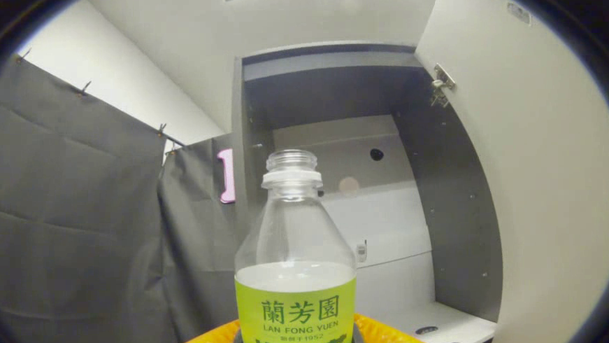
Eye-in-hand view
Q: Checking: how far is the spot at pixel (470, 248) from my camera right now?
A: 32.4cm
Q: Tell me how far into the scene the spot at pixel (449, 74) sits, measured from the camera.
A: 30.1cm
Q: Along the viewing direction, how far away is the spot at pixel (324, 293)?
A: 7.9cm
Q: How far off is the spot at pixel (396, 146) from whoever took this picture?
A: 61.1cm
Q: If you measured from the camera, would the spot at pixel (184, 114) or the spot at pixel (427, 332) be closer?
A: the spot at pixel (427, 332)
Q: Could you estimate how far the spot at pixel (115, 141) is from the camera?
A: 80.4cm
